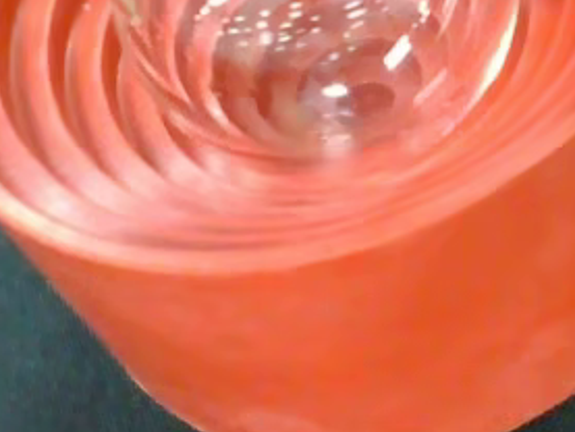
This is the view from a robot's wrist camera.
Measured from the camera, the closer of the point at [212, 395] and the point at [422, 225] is the point at [422, 225].
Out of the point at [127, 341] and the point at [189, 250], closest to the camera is the point at [189, 250].
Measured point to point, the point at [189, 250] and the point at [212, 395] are 0.031 m apart.
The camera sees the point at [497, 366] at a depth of 0.145 m.
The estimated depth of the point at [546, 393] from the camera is 0.155 m.
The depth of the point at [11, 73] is 0.158 m.
